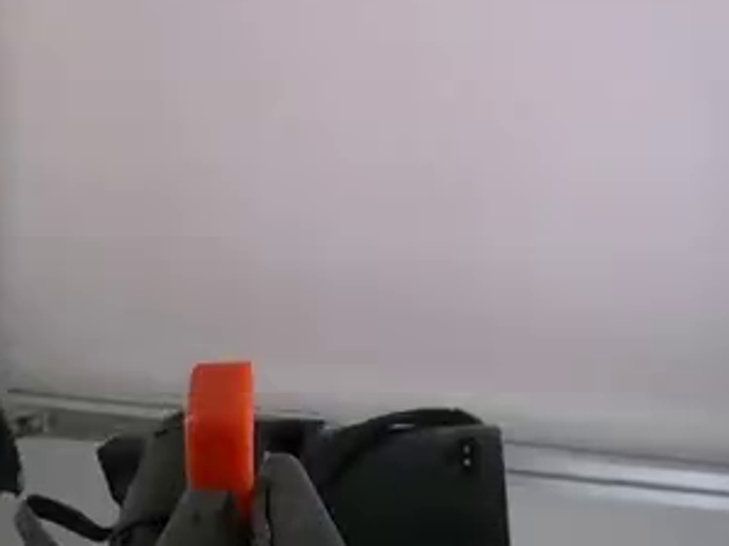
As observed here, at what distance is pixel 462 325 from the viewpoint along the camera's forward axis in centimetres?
98.8

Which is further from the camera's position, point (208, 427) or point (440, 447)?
point (440, 447)

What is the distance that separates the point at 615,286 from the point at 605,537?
28.7cm

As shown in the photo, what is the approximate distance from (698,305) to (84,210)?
0.613 meters

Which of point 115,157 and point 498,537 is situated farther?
point 115,157

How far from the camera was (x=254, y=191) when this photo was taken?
0.941 m

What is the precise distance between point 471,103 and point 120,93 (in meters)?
0.339

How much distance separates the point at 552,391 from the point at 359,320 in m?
0.206

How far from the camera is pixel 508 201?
0.933 metres

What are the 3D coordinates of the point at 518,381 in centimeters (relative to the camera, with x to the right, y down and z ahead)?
(15.2, 10.7, 100.9)

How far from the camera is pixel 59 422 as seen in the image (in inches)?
39.16

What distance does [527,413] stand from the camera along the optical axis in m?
1.023

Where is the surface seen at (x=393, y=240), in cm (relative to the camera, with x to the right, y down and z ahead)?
(2.7, -3.4, 95.5)

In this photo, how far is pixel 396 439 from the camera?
313 millimetres

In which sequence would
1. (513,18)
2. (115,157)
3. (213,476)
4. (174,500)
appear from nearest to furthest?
(213,476), (174,500), (513,18), (115,157)

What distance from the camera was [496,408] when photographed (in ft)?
3.351

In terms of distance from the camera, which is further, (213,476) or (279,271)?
(279,271)

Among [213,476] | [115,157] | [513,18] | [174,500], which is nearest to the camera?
[213,476]

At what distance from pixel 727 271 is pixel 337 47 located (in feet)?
1.396

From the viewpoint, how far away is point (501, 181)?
926 mm

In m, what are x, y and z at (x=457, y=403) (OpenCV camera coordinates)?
(0.092, 0.132, 1.020)

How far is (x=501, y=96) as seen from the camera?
89.4 centimetres

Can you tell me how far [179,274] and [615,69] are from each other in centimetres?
46.8
